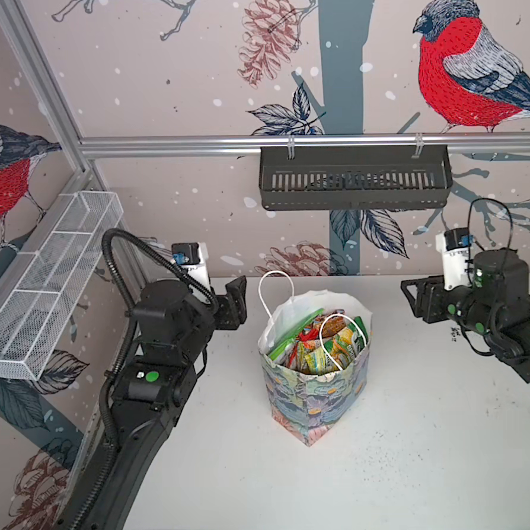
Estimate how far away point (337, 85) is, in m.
0.888
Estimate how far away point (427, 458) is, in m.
0.902
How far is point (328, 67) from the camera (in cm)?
86.7
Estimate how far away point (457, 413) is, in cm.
96.8
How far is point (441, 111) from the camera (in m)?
0.925
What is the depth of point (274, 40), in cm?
82.3
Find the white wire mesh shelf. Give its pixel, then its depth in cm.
(16, 344), 71.0 cm
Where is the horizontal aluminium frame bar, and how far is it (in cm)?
(264, 145), 93.2 cm
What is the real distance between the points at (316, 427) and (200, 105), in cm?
71.6
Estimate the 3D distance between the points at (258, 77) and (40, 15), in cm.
39.6
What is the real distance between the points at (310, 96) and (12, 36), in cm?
54.4
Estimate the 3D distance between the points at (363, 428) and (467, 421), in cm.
23.0
